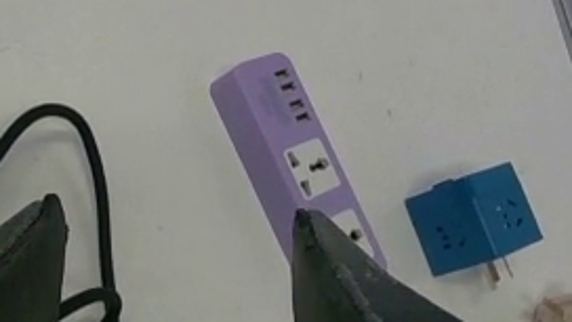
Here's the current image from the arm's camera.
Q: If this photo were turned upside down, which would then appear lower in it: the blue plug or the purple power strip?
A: The purple power strip
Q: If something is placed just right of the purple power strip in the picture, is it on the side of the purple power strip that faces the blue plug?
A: Yes
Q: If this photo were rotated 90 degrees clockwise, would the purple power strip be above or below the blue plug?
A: Above
